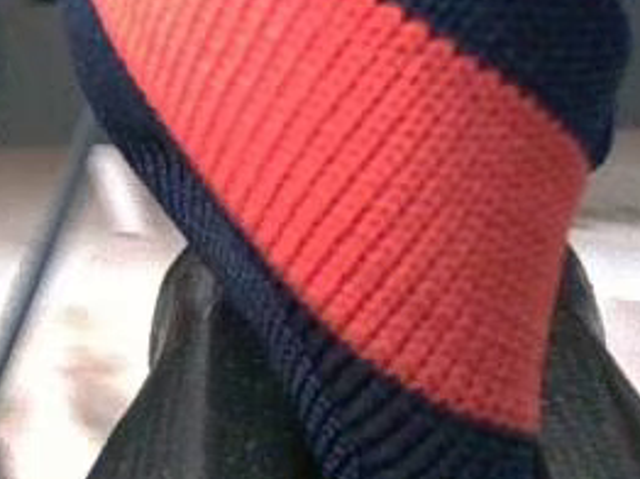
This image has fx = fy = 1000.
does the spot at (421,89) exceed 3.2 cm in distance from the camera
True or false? true
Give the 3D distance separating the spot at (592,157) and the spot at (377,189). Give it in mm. 16 mm
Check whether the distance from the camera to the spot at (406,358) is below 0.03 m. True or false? false
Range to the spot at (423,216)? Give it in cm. 5.6 cm
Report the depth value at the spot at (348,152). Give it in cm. 5.6 cm
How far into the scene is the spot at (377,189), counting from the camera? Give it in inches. 2.2 in
